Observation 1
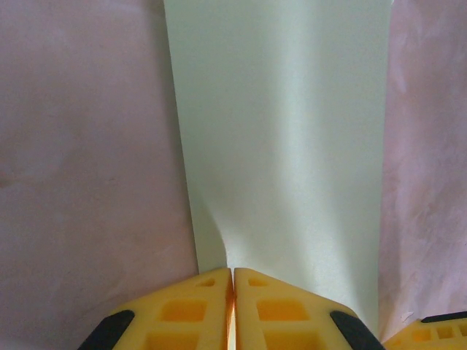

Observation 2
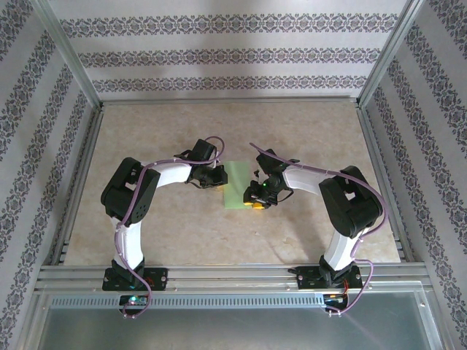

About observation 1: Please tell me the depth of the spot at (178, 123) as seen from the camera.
0.07 m
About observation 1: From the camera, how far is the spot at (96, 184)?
0.07 m
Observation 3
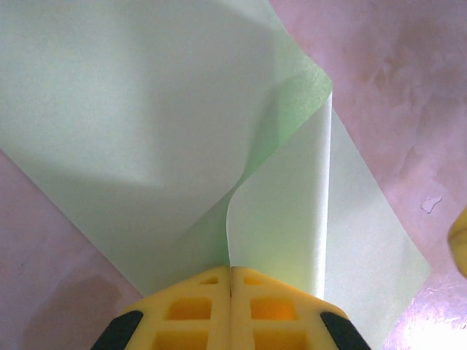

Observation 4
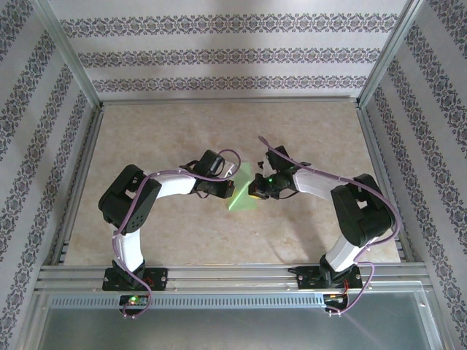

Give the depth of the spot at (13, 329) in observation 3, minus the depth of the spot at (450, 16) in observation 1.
-0.07 m
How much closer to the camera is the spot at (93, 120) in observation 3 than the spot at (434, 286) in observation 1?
0.12 m
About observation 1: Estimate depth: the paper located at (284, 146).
0.10 m
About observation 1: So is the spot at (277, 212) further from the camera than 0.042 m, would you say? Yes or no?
yes
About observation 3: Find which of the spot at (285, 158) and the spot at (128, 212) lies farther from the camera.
the spot at (285, 158)
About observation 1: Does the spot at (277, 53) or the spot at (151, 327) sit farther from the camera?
the spot at (277, 53)
